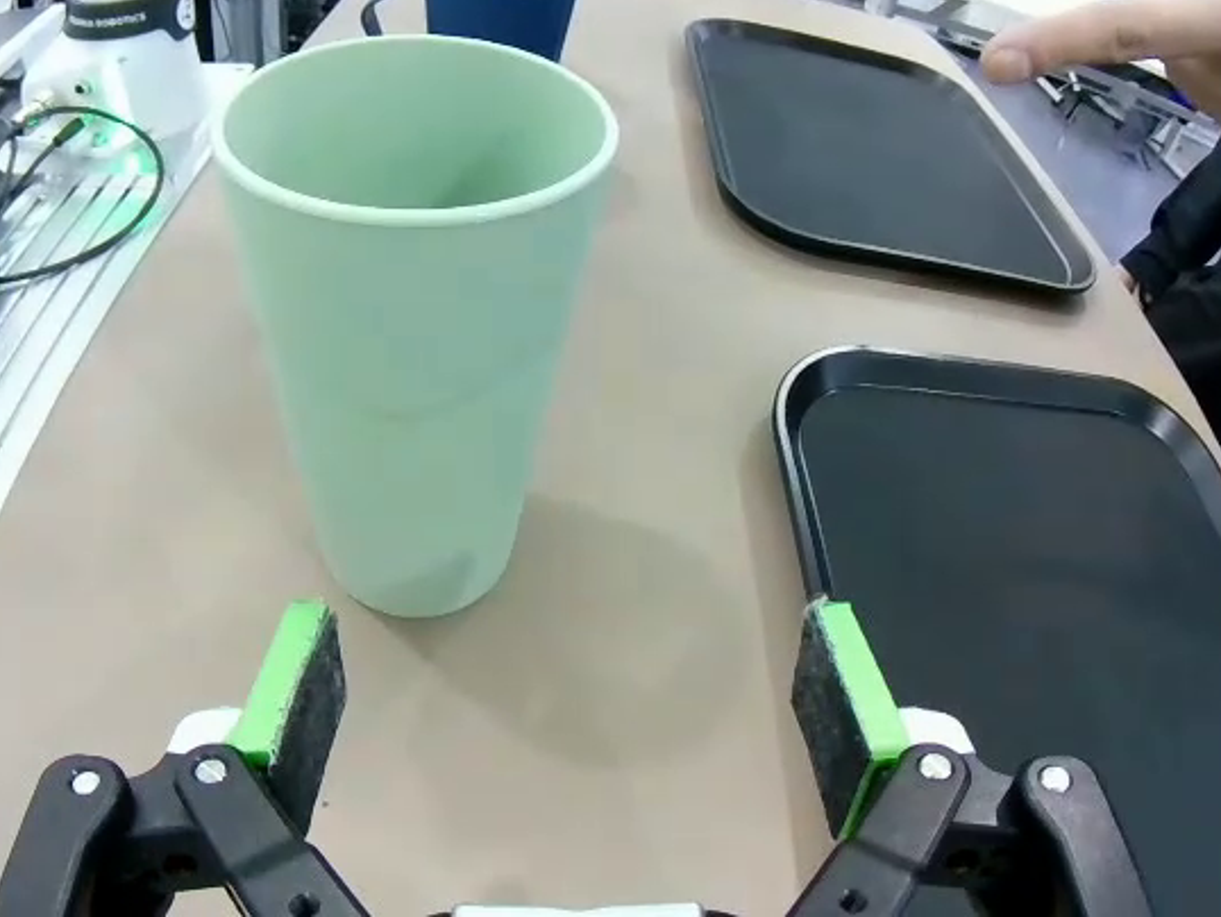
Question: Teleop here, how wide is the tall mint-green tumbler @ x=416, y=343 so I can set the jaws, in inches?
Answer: 2.9

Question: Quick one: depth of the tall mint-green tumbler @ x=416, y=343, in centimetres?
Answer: 16.2

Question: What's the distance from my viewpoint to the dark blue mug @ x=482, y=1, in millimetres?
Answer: 352

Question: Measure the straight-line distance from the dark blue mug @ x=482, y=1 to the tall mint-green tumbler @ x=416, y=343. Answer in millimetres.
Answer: 256

